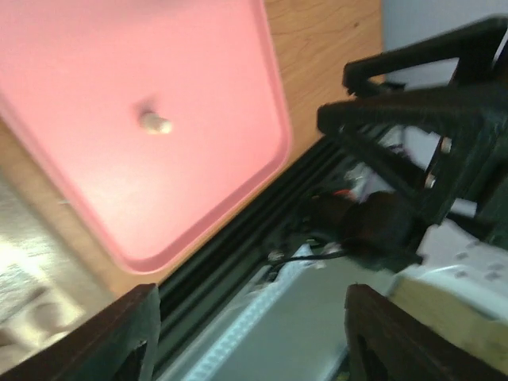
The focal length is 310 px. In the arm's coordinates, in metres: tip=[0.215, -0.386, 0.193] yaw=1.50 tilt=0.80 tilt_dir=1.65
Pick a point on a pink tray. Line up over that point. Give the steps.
Pink tray: at (85, 63)
Going straight down, the gripper lands at: (74, 186)
Gap right in the picture ≈ 0.019 m
Gap up in the picture ≈ 0.079 m
Picture right, in the arm's axes = (cos(yaw), sin(yaw)) = (cos(1.50), sin(1.50)) = (0.071, 0.997)
Picture up, in the arm's axes = (-sin(yaw), cos(yaw)) = (-0.997, 0.071)
Move = gap right × picture right + gap up × picture up = 0.019 × (0.071, 0.997) + 0.079 × (-0.997, 0.071) = (-0.077, 0.025) m
Target = tip + move = (0.215, -0.386) + (-0.077, 0.025) = (0.138, -0.361) m
Distance to move = √((-0.077)² + 0.025²) = 0.081 m
Lined up before moving (within 0.02 m)? 0.081 ≥ 0.02, so no
